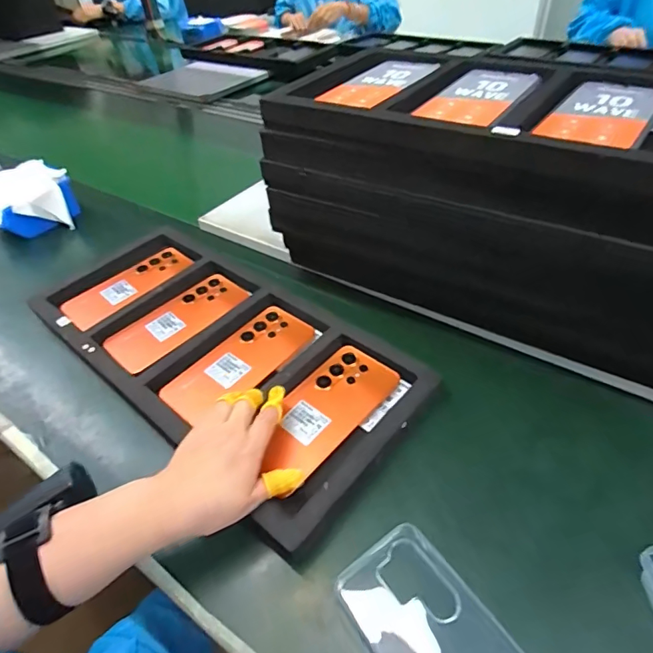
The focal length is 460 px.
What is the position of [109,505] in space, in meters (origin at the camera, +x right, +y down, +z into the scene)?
(-0.158, 0.130, 0.333)

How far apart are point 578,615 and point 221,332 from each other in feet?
1.368

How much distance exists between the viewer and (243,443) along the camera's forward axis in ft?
1.222

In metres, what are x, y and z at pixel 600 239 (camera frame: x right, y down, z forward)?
(0.215, -0.068, 0.358)

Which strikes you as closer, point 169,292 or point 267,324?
point 267,324

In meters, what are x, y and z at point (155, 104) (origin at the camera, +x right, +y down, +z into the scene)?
(-0.473, -0.615, 1.266)

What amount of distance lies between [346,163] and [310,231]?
104 millimetres

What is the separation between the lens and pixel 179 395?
0.479 metres

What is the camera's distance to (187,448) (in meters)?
0.368

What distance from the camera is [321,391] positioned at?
0.462 meters

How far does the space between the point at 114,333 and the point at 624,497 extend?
548 millimetres

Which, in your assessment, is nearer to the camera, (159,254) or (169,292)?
(169,292)

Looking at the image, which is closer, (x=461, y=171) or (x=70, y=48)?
(x=461, y=171)

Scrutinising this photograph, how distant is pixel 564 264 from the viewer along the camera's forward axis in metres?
0.389

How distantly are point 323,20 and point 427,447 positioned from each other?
1673mm

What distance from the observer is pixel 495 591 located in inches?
14.07

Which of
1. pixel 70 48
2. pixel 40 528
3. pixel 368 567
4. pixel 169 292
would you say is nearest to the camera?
pixel 40 528

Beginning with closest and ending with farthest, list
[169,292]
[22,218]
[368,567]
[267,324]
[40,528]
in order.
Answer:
1. [40,528]
2. [368,567]
3. [267,324]
4. [169,292]
5. [22,218]

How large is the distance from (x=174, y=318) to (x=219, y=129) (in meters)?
0.744

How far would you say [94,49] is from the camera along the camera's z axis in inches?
80.45

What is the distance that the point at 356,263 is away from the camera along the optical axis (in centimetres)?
54.3

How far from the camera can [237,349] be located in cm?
51.8

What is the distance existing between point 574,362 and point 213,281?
43.6cm
